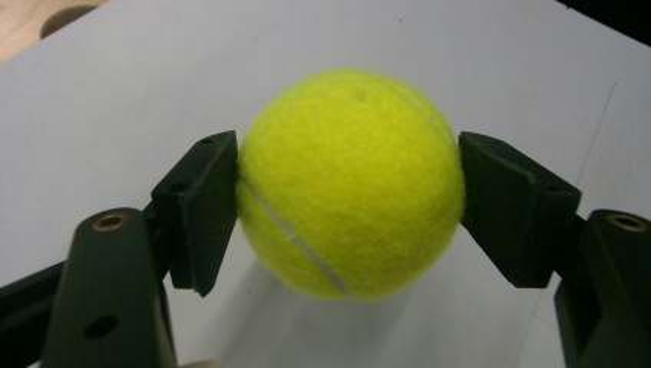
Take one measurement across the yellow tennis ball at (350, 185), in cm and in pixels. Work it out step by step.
Actual size ≈ 5.1 cm
Edges: (346, 294), (355, 70)
Size in pixels = sqrt((355 - 346)^2 + (294 - 70)^2) = 224 px
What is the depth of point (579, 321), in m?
0.067
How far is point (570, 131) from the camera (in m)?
0.214
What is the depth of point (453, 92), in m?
0.216
